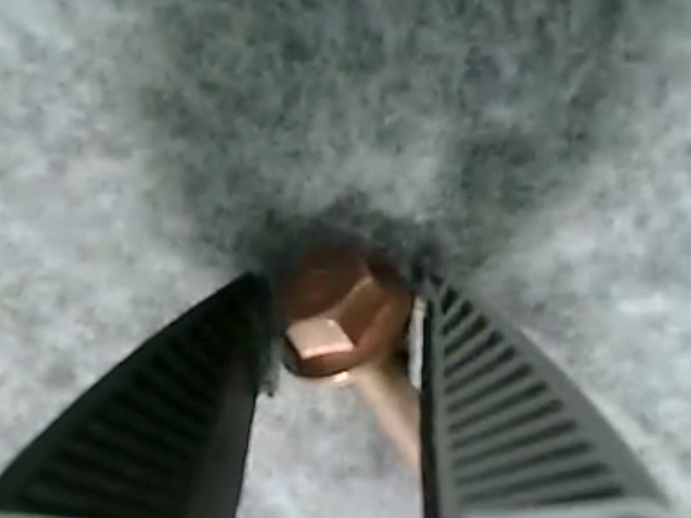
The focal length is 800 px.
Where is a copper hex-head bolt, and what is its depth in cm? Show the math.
Pixel: (343, 302)
Edges: (287, 360), (398, 354)
Apparent size = sqrt((398 - 287)**2 + (360 - 354)**2) = 111 px
True size ~ 1.7 cm
Distance = focal length * true size / apparent size = 800 * 1.7 / 111 = 12.3 cm
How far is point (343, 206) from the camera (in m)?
0.118
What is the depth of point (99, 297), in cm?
12.1
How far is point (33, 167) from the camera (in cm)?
11.2
